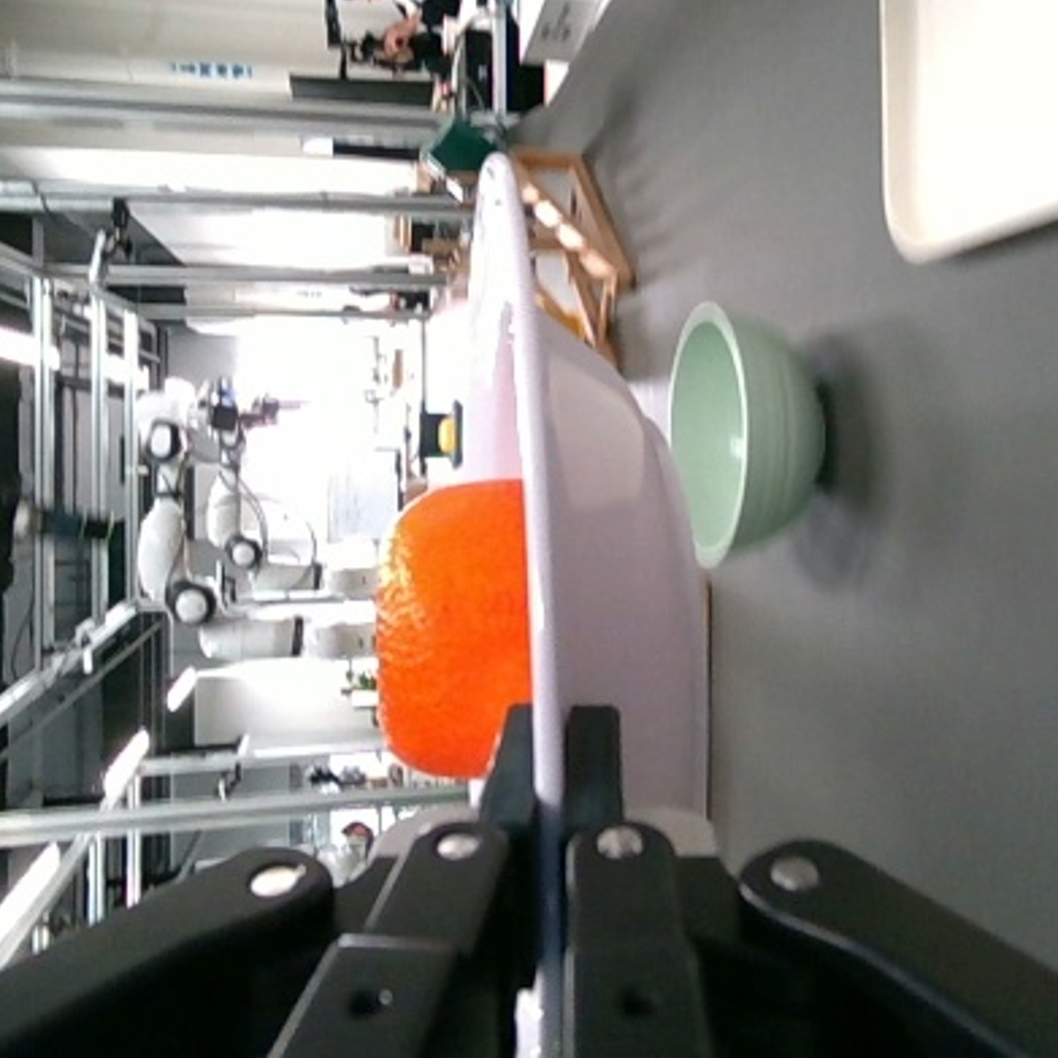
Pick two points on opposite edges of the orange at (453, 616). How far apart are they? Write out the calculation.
Real span ≈ 5.9 cm
Endpoints: (453, 485), (453, 775)
Span in the image = 775 − 485 = 290 px
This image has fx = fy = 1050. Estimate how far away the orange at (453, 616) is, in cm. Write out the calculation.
Distance from the camera = focal length × real span ÷ span in the image = 1050 × 5.9 ÷ 290 = 21.4 cm
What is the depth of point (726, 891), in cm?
11.6
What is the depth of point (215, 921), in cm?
10.5
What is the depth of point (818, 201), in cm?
55.6
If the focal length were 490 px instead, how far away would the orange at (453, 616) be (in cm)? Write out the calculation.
Distance from the camera = focal length × real span ÷ span in the image = 490 × 5.9 ÷ 290 = 10.0 cm
